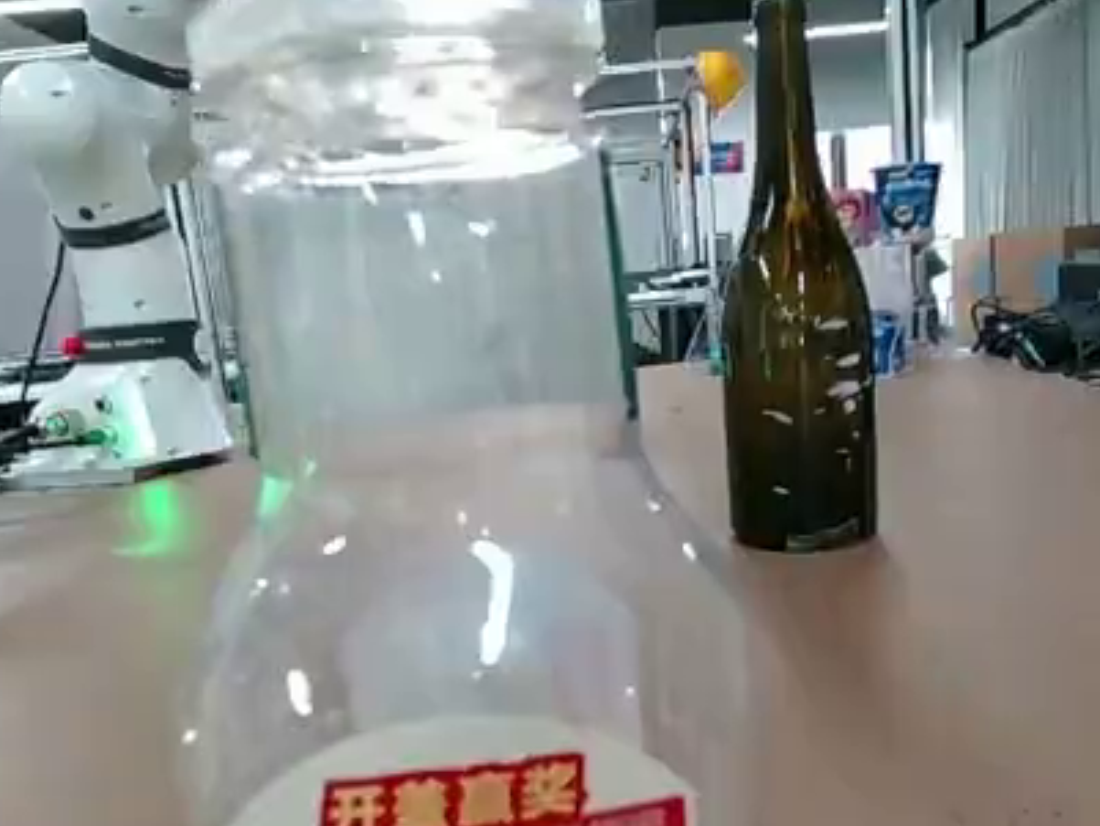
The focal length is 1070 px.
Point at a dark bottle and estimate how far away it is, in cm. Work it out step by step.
Position in the image: (799, 358)
Edges: (734, 275), (857, 271)
Apparent size = sqrt((857 - 734)^2 + (275 - 271)^2) = 123 px
True size ≈ 6.7 cm
Distance from the camera = focal length * true size / apparent size = 1070 * 6.7 / 123 = 58.3 cm
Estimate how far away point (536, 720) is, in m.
0.084
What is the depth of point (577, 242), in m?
0.100
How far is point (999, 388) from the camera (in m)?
1.153
